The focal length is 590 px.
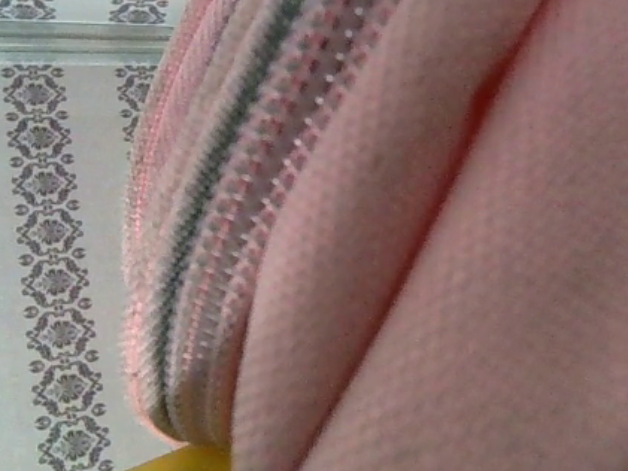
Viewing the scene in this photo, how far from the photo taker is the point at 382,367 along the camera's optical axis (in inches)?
2.39

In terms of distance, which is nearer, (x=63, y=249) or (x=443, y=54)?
(x=443, y=54)

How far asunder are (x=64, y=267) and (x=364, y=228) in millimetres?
690

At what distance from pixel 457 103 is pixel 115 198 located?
71.8cm

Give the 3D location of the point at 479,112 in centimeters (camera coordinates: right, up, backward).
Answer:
(1.8, 1.3, -6.2)

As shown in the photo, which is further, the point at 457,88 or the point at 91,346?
the point at 91,346

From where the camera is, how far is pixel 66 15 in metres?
0.720

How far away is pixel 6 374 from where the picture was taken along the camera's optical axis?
0.635 m

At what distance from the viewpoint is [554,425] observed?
54 millimetres

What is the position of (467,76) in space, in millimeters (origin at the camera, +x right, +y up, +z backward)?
(16, 17, -60)

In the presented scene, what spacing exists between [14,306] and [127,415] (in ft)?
0.567

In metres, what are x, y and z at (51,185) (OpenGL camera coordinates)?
(-0.313, 0.060, -0.705)

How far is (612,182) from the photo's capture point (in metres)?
0.056

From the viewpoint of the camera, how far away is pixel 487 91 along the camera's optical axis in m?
0.061

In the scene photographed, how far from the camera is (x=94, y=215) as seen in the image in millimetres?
715

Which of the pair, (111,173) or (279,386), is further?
(111,173)

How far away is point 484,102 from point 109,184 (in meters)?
0.725

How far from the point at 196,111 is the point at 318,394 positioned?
0.036 metres

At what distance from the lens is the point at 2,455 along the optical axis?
61.4cm

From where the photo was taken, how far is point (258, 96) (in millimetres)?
66
